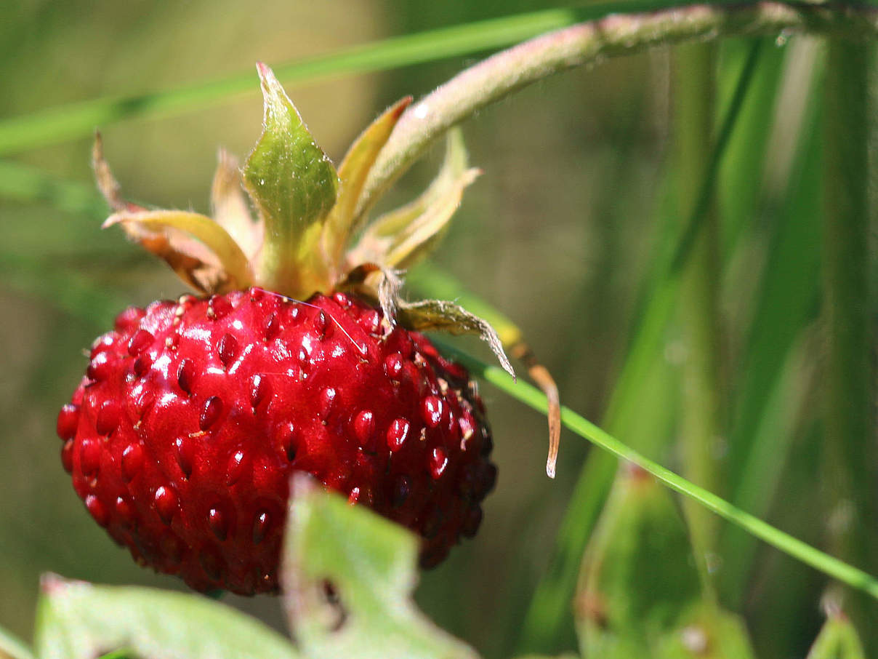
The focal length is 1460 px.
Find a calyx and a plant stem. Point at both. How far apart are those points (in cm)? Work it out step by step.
Calyx: at (307, 220), depth ≈ 4.4 cm
Plant stem: at (700, 286), depth ≈ 5.4 cm
Gap in the image plane ≈ 1.4 cm
Depth gap = 5.4 - 4.4 = 1.0 cm
Distance = √(gap in the image plane² + depth gap²) = √(1.4² + 1.0²) = 1.7 cm
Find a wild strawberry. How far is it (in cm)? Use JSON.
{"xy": [281, 368], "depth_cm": 4.1}
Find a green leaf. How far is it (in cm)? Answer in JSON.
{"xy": [289, 193], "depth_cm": 4.3}
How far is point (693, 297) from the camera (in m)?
0.054
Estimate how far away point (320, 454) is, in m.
0.041
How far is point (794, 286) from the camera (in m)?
0.061
